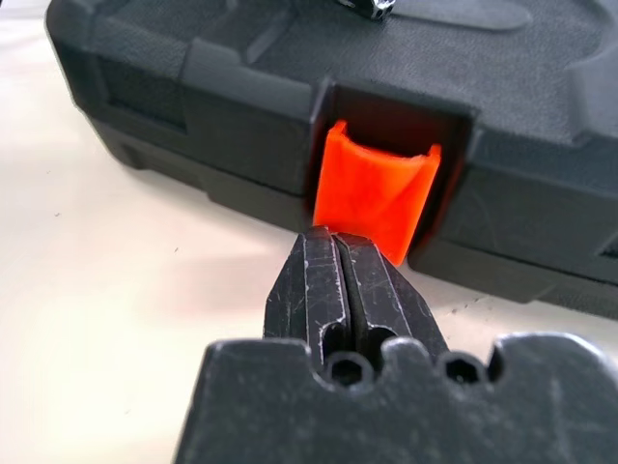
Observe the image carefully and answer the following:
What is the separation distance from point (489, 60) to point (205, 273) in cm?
10.7

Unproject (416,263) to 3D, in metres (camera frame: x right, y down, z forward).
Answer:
(0.036, 0.011, 0.122)

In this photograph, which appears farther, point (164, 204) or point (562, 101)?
point (164, 204)

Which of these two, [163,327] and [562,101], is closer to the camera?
[562,101]

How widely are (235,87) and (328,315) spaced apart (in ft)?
0.209

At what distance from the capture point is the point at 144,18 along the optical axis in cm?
10.7

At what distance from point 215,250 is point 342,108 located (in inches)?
2.75

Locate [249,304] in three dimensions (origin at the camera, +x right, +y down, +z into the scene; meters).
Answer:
(-0.018, 0.025, 0.126)

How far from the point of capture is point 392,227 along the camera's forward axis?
0.327 feet

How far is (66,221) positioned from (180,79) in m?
0.081

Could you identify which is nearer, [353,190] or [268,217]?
[353,190]

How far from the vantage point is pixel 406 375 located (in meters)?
0.048

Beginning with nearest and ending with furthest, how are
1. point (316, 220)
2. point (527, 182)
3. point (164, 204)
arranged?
point (527, 182)
point (316, 220)
point (164, 204)

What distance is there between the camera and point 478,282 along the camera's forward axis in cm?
12.1

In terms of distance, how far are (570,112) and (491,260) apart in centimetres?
4.2

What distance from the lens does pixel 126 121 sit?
0.122 meters

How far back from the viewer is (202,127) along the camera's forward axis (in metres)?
0.109

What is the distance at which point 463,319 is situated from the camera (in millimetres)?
120

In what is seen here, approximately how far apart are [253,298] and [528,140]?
3.54 inches

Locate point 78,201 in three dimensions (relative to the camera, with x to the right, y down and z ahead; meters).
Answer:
(-0.089, -0.011, 0.149)

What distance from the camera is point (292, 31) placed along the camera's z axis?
0.347ft

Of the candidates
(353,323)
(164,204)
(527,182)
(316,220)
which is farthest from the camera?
(164,204)

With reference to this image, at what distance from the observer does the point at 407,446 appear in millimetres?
39
